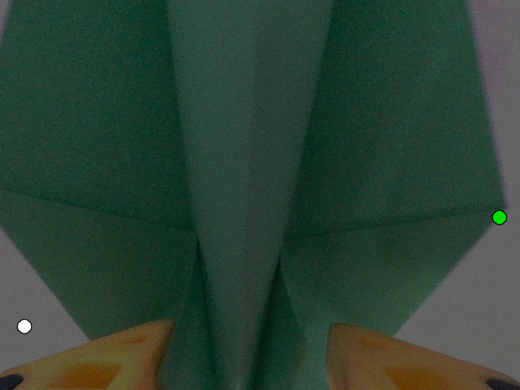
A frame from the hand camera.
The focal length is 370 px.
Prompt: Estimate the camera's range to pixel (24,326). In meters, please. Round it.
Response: 0.11 meters

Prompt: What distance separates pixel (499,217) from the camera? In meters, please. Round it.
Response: 0.11 meters

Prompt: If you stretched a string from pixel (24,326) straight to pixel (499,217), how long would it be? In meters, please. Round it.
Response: 0.15 meters

